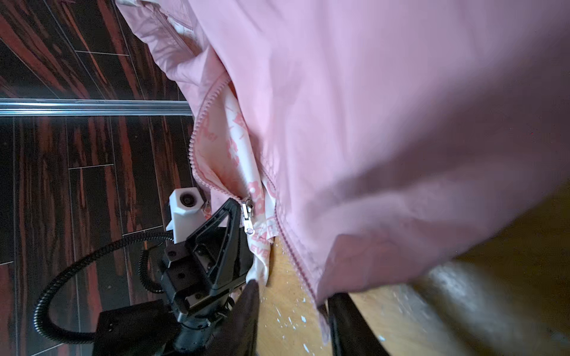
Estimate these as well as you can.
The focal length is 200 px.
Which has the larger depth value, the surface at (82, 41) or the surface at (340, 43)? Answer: surface at (82, 41)
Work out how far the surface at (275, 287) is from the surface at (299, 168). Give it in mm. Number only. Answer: 168
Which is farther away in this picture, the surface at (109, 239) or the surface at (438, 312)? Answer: surface at (109, 239)
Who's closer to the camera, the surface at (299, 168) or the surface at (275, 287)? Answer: surface at (299, 168)
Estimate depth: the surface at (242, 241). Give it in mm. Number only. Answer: 205
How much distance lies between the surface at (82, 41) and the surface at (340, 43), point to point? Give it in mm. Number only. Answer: 727
